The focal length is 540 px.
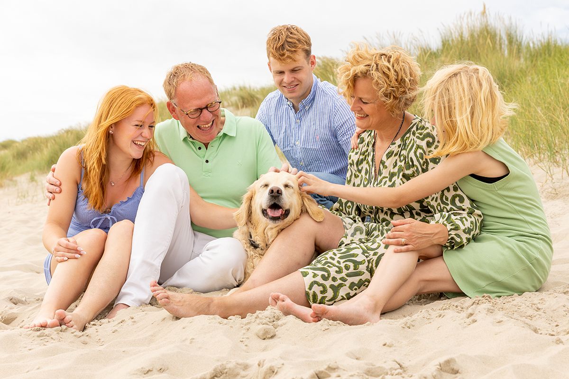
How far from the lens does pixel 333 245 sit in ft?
11.8

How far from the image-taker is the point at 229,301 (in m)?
3.03

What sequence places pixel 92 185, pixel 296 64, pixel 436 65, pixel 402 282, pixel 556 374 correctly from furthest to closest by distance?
pixel 436 65 → pixel 296 64 → pixel 92 185 → pixel 402 282 → pixel 556 374

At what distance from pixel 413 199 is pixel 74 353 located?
6.66ft

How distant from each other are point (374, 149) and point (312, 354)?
176 cm

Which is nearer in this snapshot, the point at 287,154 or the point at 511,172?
the point at 511,172

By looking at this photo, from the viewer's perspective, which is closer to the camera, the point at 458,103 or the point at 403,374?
the point at 403,374

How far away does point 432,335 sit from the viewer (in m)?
2.58

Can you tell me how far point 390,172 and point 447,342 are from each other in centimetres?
132

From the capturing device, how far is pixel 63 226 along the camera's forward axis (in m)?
3.59

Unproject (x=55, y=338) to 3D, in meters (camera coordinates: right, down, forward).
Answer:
(-1.18, 0.77, 2.79)

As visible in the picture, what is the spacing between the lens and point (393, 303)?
3.13 m

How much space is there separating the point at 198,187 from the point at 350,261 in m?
1.48

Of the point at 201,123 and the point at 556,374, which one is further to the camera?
the point at 201,123

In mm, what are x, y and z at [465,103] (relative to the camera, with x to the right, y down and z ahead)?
(1044, -498, 3107)

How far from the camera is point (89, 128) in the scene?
370cm

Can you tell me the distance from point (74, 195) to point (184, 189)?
2.46ft

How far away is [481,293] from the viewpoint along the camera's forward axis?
320 cm

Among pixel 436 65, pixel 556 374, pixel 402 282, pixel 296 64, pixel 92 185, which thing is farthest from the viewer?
pixel 436 65

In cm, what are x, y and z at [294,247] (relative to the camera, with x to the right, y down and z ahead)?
(7, 37, 348)

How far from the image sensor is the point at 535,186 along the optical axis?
11.0ft

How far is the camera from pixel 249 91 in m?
12.3

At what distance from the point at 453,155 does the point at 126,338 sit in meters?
2.08
